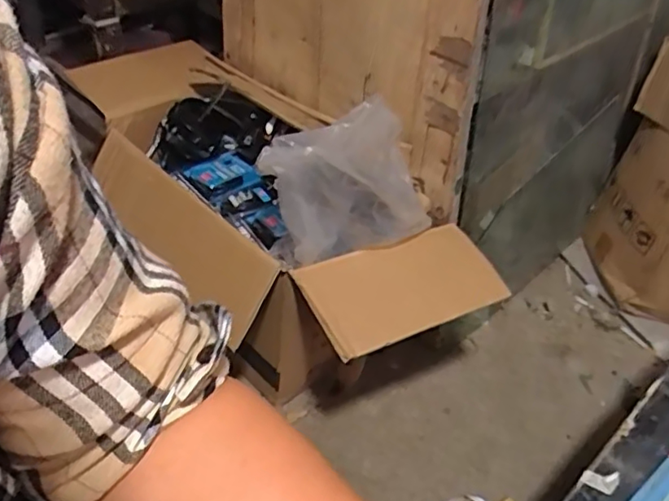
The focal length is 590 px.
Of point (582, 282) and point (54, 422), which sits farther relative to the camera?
point (582, 282)

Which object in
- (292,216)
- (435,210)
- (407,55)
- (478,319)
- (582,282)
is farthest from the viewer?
(582,282)

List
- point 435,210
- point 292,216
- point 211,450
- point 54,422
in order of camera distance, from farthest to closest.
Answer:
point 435,210
point 292,216
point 211,450
point 54,422

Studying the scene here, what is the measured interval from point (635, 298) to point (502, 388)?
0.339 metres

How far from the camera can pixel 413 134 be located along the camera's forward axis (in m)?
0.809

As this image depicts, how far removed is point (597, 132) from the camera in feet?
3.891

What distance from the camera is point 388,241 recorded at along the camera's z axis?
29.40 inches

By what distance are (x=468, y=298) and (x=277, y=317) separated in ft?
0.763

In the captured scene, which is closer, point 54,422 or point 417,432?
point 54,422

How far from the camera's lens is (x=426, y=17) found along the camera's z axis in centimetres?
71.0

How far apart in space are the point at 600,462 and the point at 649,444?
0.065m

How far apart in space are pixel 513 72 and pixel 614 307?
54.6cm

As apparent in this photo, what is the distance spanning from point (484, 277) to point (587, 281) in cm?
56.8

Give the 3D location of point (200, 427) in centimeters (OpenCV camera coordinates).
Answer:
(-6.6, 8.7, 29.1)

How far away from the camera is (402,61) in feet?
2.499

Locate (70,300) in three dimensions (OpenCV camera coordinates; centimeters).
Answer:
(-10.4, 2.0, 23.4)

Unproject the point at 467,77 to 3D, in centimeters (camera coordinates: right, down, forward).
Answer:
(16.4, -21.2, 72.6)

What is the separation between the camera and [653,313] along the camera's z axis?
1.086m

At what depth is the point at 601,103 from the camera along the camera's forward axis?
1148mm

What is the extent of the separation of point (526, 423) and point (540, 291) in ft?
1.001

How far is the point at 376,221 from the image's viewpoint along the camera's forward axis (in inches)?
28.42

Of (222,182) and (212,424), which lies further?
(222,182)

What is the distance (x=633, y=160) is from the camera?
111.0 centimetres
